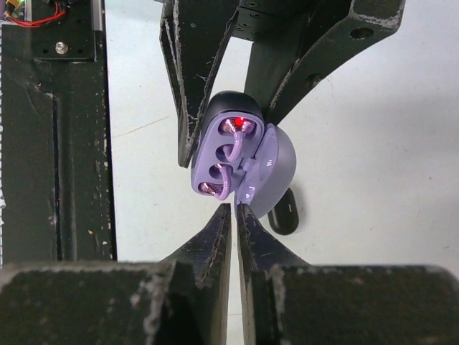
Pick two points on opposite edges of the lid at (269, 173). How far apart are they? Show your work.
Physical size ≈ 2.4 cm
Endpoints: (248, 159), (288, 185)
Size in the image = √((288 - 248)² + (185 - 159)²) = 48 px
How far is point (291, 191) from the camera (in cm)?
40.3
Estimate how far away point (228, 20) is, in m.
0.11
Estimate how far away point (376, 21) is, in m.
0.10
